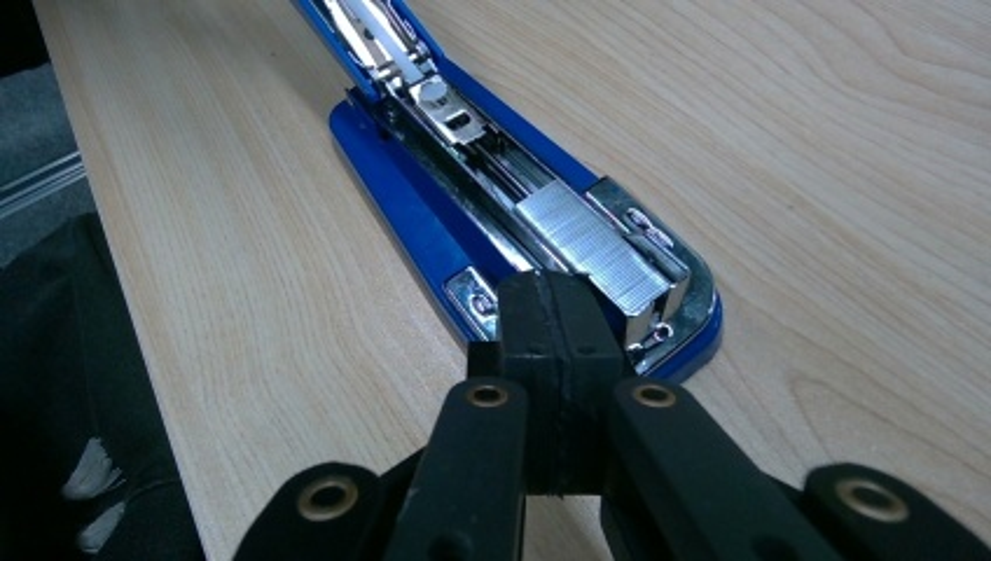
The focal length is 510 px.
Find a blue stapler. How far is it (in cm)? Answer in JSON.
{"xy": [496, 209], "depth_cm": 12.2}
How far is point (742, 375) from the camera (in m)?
0.12
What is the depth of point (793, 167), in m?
0.15
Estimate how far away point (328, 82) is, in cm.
19.3
